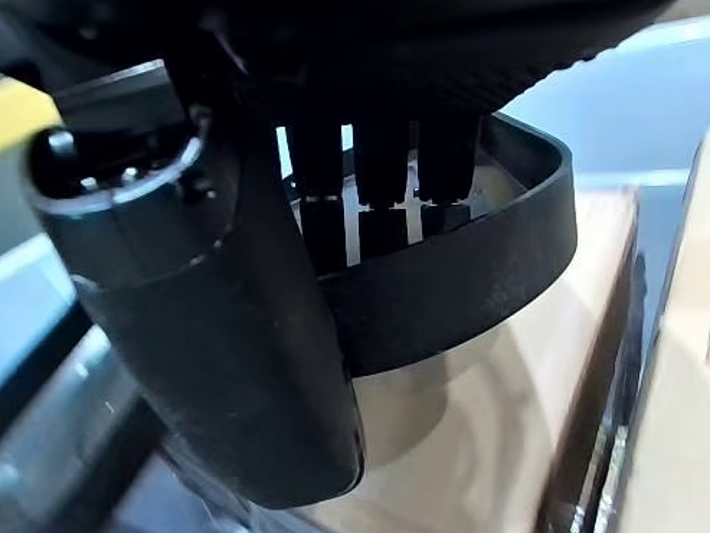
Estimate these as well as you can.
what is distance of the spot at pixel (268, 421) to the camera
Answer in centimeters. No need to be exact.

Approximately 7 cm

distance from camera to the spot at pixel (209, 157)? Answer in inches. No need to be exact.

Approximately 2 in

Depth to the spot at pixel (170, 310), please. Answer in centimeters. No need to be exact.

Approximately 5 cm

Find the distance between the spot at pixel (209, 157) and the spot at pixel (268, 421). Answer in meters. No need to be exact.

Approximately 0.04 m

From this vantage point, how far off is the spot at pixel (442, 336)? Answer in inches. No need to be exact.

Approximately 4 in

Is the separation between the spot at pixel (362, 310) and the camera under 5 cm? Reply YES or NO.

NO

